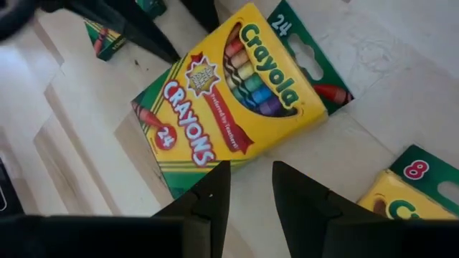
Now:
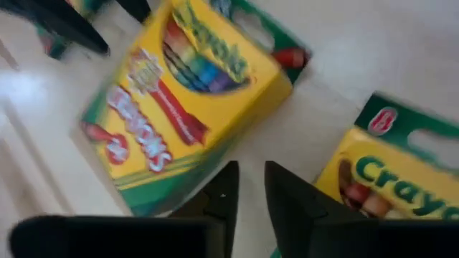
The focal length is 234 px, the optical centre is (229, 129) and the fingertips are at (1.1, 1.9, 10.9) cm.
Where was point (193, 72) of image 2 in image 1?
[248, 89]
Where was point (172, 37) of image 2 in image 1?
[232, 50]
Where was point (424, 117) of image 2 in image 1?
[454, 172]
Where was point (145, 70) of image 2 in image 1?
[202, 74]
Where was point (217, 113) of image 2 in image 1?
[263, 130]
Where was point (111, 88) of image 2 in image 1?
[167, 81]
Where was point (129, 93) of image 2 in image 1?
[184, 90]
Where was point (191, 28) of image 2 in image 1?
[252, 46]
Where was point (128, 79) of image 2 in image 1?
[185, 77]
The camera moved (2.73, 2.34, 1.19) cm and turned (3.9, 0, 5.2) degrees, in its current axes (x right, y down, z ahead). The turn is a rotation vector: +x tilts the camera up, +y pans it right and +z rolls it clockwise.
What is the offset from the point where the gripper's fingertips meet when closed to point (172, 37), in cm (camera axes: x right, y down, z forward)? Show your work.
In image 1: (232, 50)
Lens distortion: small
Corrected for the turn = (232, 50) rotated by (-3.9, 0, -5.2) degrees = (226, 67)
Parallax in x = 226 - 172 = 54 px
Pixels from centre = 226 - 229 = -3 px
Depth = (focal length * move right - pixels from centre * move ahead) / parallax = (234 * 2.73 - (-3) * 1.19) / 54 = (638.82 - (-3.57)) / 54 = 642.39 / 54 = 11.9 cm
Right of the camera = (x - centre x) * depth / focal length = (172 - 229) * 11.9 / 234 = -2.9 cm
Down from the camera = (y - centre y) * depth / focal length = (37 - 129) * 11.9 / 234 = -4.7 cm
From the fingertips = (right, down, depth) - fingertips = (-2.9, -4.7, 11.9) - (1.1, 1.9, 10.9) = (-4.0, -6.6, 1.0) cm
Between the fingers? no
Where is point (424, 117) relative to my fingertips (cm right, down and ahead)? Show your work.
In image 1: (454, 172)
Lens distortion: small
Corrected for the turn = (454, 172) rotated by (-3.9, 0, -5.2) degrees = (460, 168)
Parallax in y = 168 - 117 = 51 px
Pixels from centre = 168 - 129 = 39 px
Depth = (focal length * move down - pixels from centre * move ahead) / parallax = (234 * 2.34 - 39 * 1.19) / 51 = (547.56 - 46.41) / 51 = 501.15 / 51 = 9.8 cm
Right of the camera = (x - centre x) * depth / focal length = (424 - 229) * 9.8 / 234 = 8.2 cm
Down from the camera = (y - centre y) * depth / focal length = (117 - 129) * 9.8 / 234 = -0.5 cm
From the fingertips = (right, down, depth) - fingertips = (8.2, -0.5, 9.8) - (1.1, 1.9, 10.9) = (7.1, -2.4, -1.1) cm
Between the fingers? no
